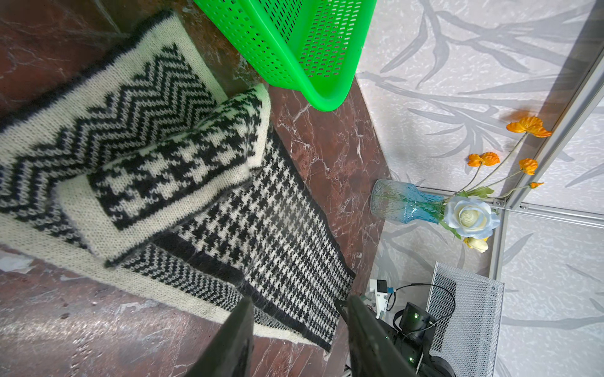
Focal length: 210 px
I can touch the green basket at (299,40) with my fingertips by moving 0 in left, 5 in up and 12 in forward.
